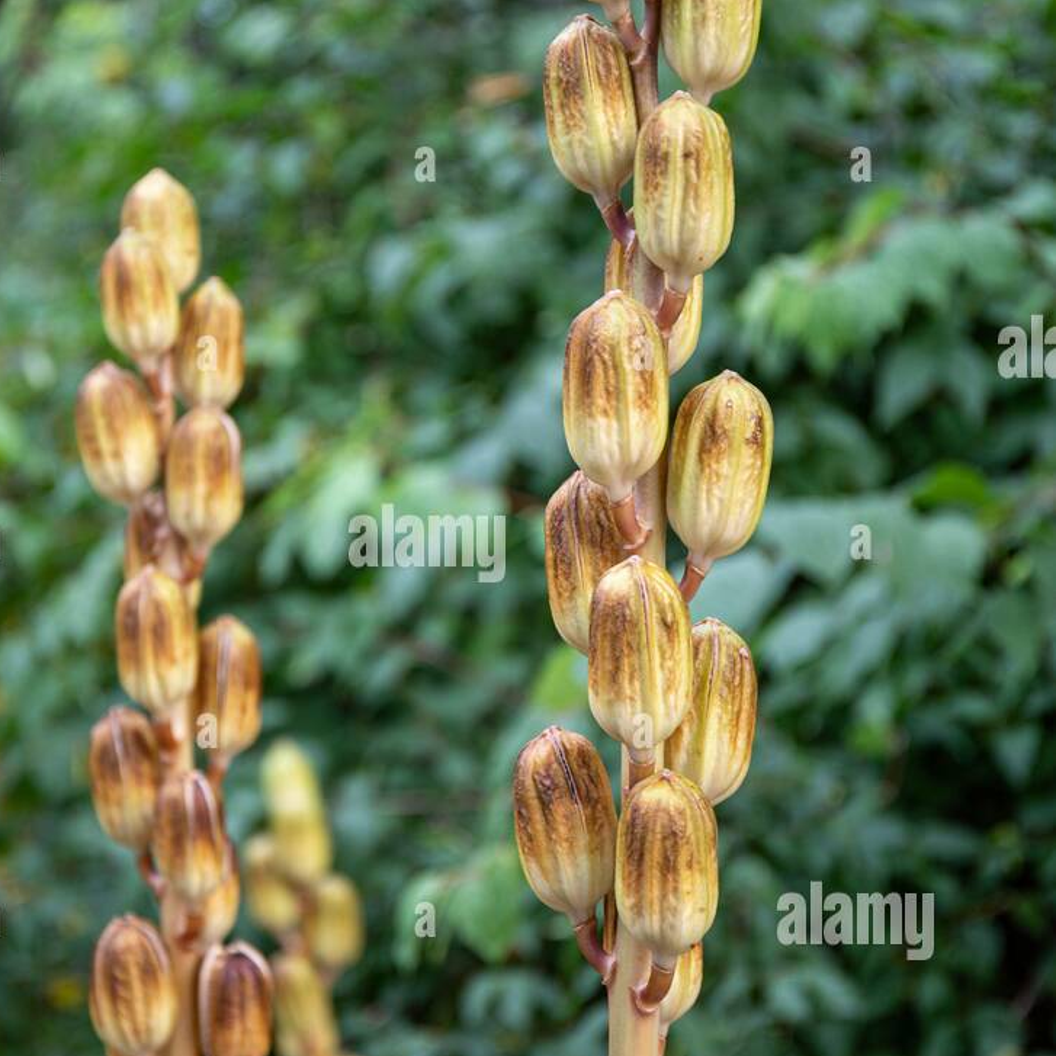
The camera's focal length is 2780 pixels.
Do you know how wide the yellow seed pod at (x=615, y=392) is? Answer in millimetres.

about 29 millimetres

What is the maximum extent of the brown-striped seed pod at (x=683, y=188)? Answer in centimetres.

about 5.8 centimetres

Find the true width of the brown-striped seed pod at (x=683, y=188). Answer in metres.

about 0.029 metres

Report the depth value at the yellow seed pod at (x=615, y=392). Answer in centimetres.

about 79.5 centimetres

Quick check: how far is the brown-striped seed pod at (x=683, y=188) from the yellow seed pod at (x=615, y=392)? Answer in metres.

about 0.063 metres

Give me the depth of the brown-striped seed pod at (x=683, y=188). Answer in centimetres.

about 80.4 centimetres

